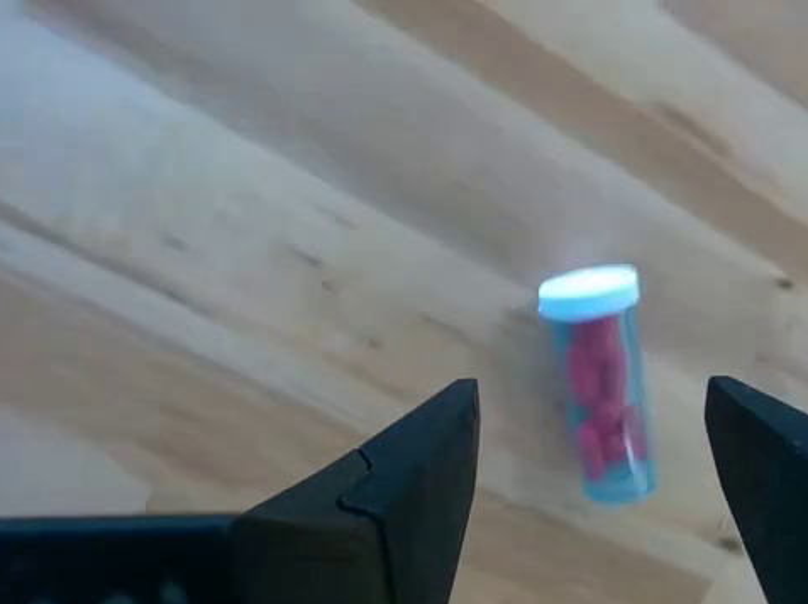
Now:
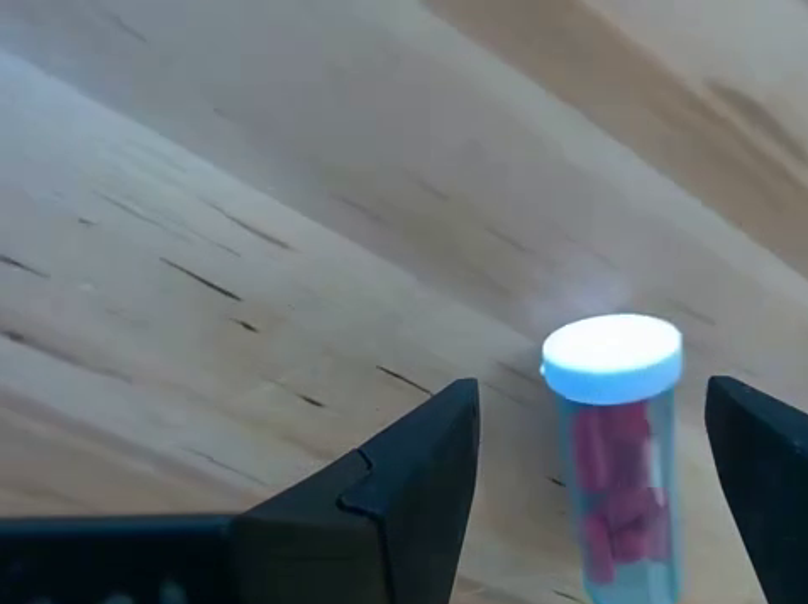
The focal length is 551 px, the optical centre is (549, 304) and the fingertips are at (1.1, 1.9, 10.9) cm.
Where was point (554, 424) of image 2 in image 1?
[550, 356]
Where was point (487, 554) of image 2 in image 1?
[505, 466]
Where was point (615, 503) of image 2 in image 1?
[602, 409]
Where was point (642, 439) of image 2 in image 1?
[617, 356]
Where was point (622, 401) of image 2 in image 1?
[597, 316]
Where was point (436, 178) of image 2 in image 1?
[454, 173]
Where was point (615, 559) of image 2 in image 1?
[605, 459]
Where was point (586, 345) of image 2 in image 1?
[569, 284]
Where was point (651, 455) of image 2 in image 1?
[625, 370]
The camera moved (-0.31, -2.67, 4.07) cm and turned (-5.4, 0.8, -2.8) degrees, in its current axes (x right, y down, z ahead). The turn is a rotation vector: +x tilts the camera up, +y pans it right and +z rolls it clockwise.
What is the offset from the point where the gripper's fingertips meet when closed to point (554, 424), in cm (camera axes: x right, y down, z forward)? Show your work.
In image 1: (550, 356)
Lens distortion: small
With the camera's turn undone = (550, 356) rotated by (5.4, -0.8, 2.8) degrees = (541, 304)
Parallax in y = 304 - 424 = -120 px
Pixels from centre = 304 - 304 = 0 px
Depth = (focal length * move down - pixels from centre * move ahead) / parallax = (551 * (-2.67) - 0 * 4.07) / (-120) = (-1471.17 - 0) / (-120) = -1471.17 / (-120) = 12.3 cm
Right of the camera = (x - centre x) * depth / focal length = (554 - 549) * 12.3 / 551 = 0.1 cm
Down from the camera = (y - centre y) * depth / focal length = (424 - 304) * 12.3 / 551 = 2.7 cm
From the fingertips = (right, down, depth) - fingertips = (0.1, 2.7, 12.3) - (1.1, 1.9, 10.9) = (-1.0, 0.8, 1.4) cm
Between the fingers? maybe
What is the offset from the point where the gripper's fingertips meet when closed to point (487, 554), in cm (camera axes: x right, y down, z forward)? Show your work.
In image 1: (505, 466)
Lens distortion: small
With the camera's turn undone = (505, 466) rotated by (5.4, -0.8, 2.8) degrees = (492, 409)
Parallax in y = 409 - 554 = -145 px
Pixels from centre = 409 - 304 = 105 px
Depth = (focal length * move down - pixels from centre * move ahead) / parallax = (551 * (-2.67) - 105 * 4.07) / (-145) = (-1471.17 - 427.35) / (-145) = -1898.52 / (-145) = 13.1 cm
Right of the camera = (x - centre x) * depth / focal length = (487 - 549) * 13.1 / 551 = -1.5 cm
Down from the camera = (y - centre y) * depth / focal length = (554 - 304) * 13.1 / 551 = 5.9 cm
From the fingertips = (right, down, depth) - fingertips = (-1.5, 5.9, 13.1) - (1.1, 1.9, 10.9) = (-2.6, 4.0, 2.2) cm
Between the fingers? no
